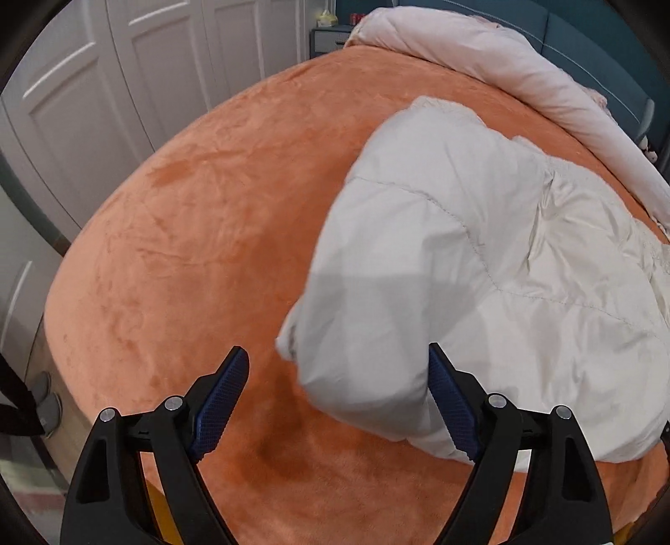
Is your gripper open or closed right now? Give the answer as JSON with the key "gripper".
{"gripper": "open"}
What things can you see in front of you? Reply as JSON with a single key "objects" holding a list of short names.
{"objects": ["bed", "orange bedspread", "white quilted cover", "rolled pale bedding", "blue headboard", "white panelled doors", "bedside table", "gripper fingers"]}
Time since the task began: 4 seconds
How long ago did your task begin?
The task began 4 seconds ago.
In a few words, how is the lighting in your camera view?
Fairly even, with soft shadows
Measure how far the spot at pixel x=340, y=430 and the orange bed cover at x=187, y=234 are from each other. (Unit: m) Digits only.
0.197
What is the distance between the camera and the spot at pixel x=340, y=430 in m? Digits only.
0.136
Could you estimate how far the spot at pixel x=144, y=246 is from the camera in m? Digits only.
0.189
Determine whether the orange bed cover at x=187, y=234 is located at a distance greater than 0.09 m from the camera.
yes
